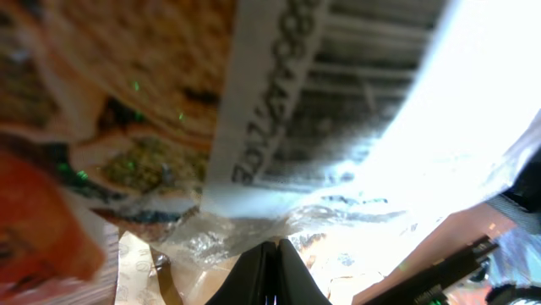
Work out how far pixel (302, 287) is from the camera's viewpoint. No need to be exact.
The camera is 6cm from pixel (302, 287).
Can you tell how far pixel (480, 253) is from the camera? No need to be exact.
Its depth is about 38cm.
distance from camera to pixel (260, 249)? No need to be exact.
Its depth is about 8cm.
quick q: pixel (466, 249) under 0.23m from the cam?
nope
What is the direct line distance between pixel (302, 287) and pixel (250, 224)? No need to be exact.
5cm
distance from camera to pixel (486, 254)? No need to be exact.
Pixel (486, 254) sits about 38cm away.
